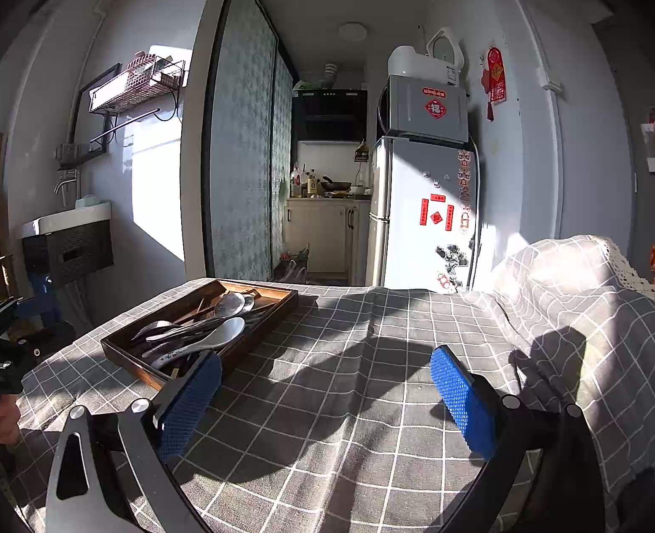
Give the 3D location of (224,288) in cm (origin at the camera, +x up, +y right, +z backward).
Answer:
(-4.2, -20.2, -47.7)

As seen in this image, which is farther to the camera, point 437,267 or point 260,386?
point 437,267

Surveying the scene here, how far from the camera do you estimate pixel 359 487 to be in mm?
134

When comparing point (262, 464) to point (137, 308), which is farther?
point (137, 308)

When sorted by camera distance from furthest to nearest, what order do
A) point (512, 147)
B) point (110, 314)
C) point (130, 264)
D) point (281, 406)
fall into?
point (110, 314) → point (130, 264) → point (512, 147) → point (281, 406)

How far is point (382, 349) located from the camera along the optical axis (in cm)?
31.7

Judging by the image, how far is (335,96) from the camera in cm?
212.1

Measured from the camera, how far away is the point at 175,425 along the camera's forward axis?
0.195 ft

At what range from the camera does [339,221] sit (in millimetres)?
2220

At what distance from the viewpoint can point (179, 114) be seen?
63.4cm

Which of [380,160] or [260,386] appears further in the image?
[380,160]

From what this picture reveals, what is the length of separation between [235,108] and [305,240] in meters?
1.355

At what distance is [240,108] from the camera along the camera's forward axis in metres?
1.149

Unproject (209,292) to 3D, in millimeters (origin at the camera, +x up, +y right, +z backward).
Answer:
(-47, -222, -452)

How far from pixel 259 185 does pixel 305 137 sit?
4.116 feet

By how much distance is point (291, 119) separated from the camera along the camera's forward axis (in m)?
2.387

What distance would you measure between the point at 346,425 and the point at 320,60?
2.876 meters

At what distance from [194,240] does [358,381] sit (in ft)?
2.588

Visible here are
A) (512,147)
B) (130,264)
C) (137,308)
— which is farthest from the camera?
(130,264)

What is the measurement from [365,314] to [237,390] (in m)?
0.245

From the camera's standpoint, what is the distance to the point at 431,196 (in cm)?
88.0

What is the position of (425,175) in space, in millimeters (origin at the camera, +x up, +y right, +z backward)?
(334, 359, -861)
